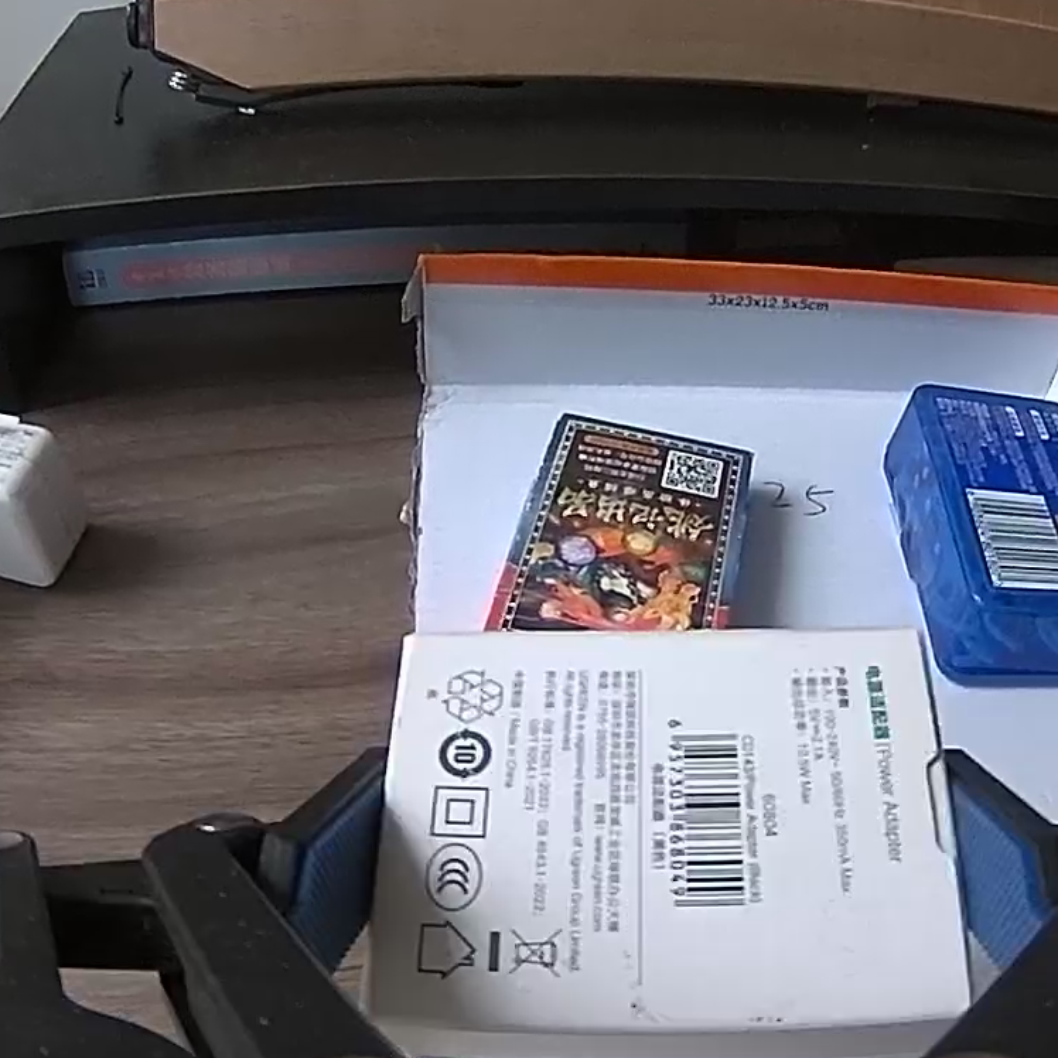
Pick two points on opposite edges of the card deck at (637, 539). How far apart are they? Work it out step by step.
Real size ≈ 5.7 cm
Edges: (520, 519), (734, 556)
Size in pixels = √((734 − 520)² + (556 − 519)²) = 217 px
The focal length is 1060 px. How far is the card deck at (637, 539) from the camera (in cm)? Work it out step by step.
Distance from the camera = focal length × real size ÷ size in pixels = 1060 × 5.7 ÷ 217 = 27.8 cm
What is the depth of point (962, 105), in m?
0.366
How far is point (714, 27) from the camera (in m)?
0.329
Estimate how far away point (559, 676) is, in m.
0.139
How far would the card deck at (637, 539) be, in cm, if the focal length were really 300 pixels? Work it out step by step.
Distance from the camera = focal length × real size ÷ size in pixels = 300 × 5.7 ÷ 217 = 7.9 cm
